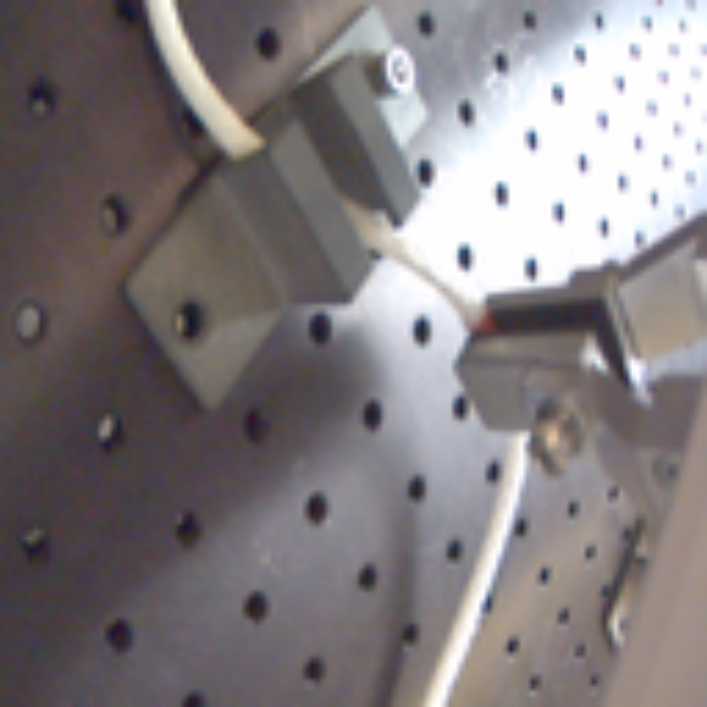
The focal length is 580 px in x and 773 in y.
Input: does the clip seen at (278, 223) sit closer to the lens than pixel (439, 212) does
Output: Yes
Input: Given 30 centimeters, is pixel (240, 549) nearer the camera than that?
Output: Yes
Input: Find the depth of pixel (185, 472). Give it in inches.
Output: Roughly 5.0 inches
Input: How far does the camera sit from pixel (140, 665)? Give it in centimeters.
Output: Roughly 12.0 centimeters
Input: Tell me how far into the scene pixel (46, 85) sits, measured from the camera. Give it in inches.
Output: Roughly 4.1 inches
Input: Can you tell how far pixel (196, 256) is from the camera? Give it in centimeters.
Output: Roughly 12.1 centimeters
